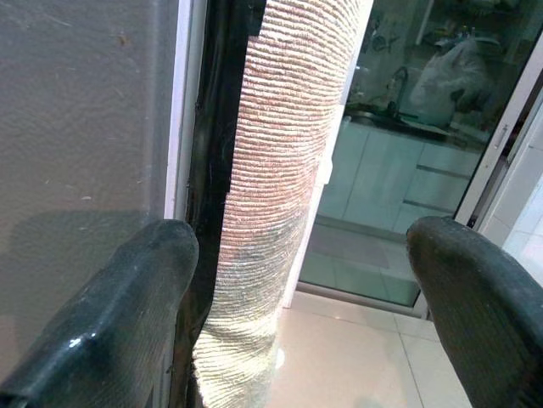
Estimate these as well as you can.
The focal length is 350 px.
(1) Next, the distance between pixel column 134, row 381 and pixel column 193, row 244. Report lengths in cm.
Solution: 4.3 cm.
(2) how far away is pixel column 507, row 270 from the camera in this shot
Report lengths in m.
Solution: 0.067 m.
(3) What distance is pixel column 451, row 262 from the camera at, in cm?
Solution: 7.8 cm.
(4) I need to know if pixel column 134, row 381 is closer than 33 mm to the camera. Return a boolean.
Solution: False
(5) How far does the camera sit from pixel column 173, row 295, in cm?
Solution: 8.3 cm.
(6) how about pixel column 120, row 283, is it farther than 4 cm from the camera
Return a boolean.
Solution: True
